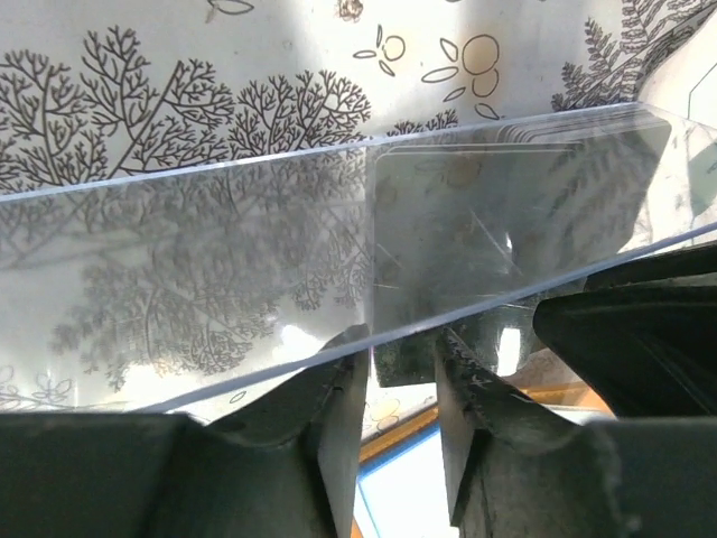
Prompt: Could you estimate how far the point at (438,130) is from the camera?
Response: 12.6 centimetres

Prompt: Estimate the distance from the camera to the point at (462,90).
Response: 12.1 centimetres

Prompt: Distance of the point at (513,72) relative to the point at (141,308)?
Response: 11.2 centimetres

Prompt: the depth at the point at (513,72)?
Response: 12.4 centimetres

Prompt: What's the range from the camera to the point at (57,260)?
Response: 10.7 centimetres

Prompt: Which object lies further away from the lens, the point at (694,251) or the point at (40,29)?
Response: The point at (694,251)

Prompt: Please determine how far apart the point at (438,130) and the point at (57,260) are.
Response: 9.3 centimetres

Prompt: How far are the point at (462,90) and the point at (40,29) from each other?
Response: 8.7 centimetres

